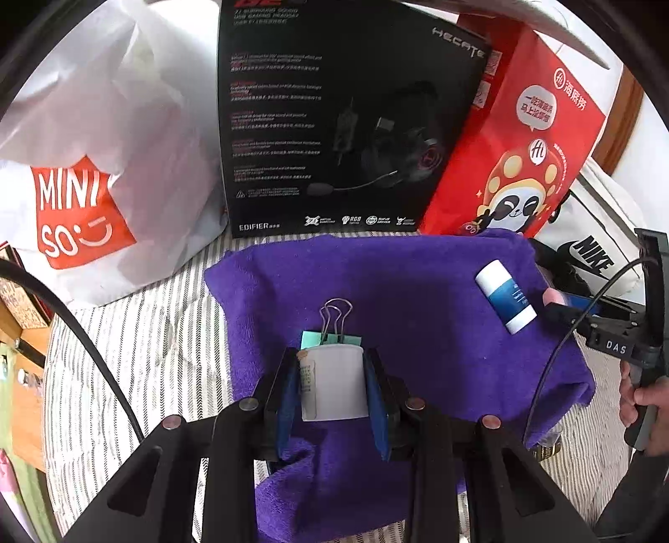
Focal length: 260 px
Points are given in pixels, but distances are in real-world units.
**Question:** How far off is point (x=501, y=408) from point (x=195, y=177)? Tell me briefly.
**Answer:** About 32.4cm.

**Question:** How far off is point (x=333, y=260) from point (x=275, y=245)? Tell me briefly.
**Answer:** About 4.9cm.

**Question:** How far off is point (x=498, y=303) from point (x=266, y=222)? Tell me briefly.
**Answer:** About 24.5cm.

